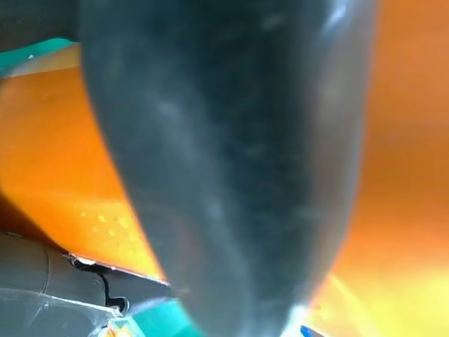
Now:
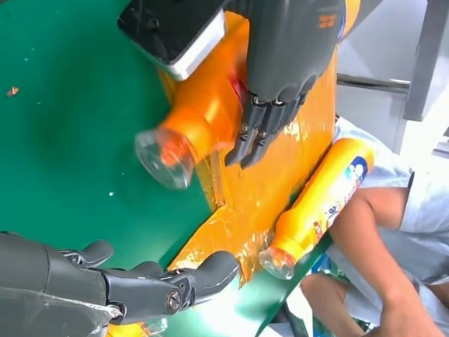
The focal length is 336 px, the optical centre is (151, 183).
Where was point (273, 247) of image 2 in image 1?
hidden
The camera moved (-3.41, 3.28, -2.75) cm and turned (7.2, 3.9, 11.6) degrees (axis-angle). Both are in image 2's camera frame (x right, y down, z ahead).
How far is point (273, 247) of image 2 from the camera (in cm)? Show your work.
In image 1: hidden, so can't triangulate
Depth by eye ≈ 55.3 cm
